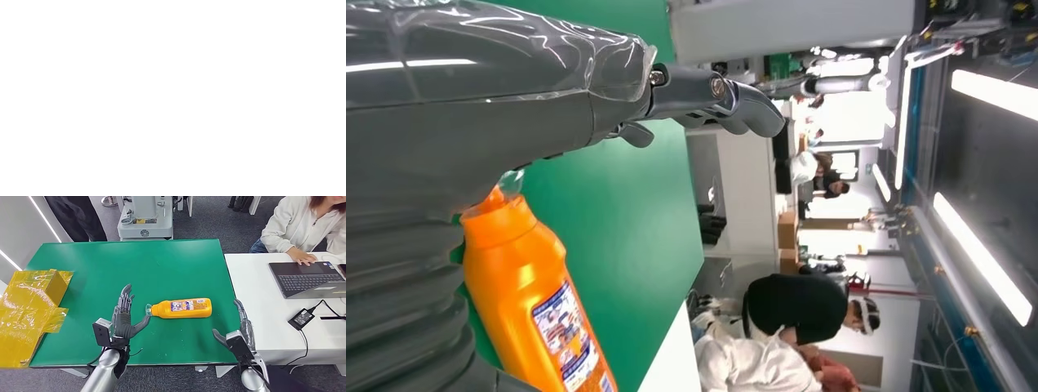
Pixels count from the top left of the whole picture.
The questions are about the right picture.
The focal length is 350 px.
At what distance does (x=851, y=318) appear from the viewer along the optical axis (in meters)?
1.692

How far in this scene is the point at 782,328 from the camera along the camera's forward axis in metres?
1.709

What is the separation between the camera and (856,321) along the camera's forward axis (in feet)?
5.526
